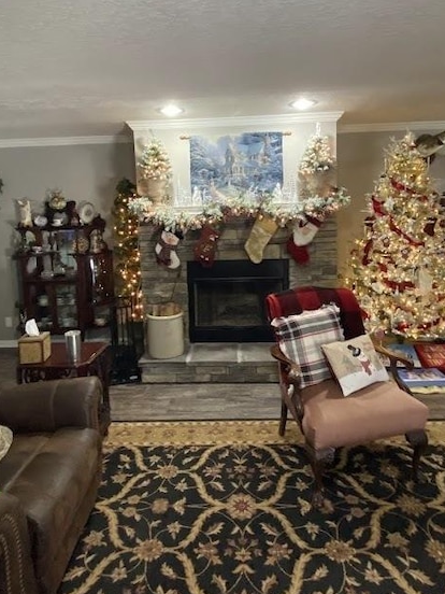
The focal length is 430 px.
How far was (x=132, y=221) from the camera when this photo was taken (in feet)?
15.5

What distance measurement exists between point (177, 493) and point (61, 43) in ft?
8.54

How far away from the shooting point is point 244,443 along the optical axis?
312 cm

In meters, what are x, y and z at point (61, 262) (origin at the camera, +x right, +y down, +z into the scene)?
(-1.88, -0.43, 5.03)

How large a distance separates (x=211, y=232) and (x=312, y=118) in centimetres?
153

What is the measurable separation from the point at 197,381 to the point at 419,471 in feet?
6.92

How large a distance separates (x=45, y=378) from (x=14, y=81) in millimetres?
2072

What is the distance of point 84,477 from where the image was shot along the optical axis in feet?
7.30

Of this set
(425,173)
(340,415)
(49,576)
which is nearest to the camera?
(49,576)

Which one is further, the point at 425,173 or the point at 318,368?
the point at 425,173

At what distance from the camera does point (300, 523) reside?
239 centimetres

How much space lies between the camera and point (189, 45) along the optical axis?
2.27 m

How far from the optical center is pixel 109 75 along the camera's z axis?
2.75 m

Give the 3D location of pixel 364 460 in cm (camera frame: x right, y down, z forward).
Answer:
(91, 102, 291)

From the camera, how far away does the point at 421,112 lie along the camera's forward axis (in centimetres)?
424

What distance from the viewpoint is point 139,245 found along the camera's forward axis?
459 cm

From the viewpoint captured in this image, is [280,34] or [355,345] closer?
[280,34]

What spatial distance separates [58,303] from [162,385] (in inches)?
67.9

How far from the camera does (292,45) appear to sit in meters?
2.32

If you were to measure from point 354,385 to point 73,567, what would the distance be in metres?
1.76

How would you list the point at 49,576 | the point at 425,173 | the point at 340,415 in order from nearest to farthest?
the point at 49,576
the point at 340,415
the point at 425,173

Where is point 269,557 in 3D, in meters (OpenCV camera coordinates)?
(0.22, 1.20, 2.18)

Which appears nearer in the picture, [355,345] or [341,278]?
[355,345]
